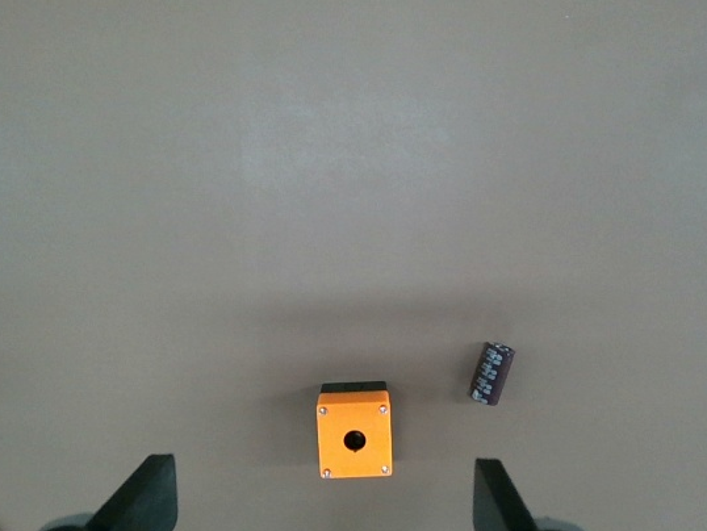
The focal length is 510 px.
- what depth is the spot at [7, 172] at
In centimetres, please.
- 52.8 cm
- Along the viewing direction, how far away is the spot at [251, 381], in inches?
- 21.7 in
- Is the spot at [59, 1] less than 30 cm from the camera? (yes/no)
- No
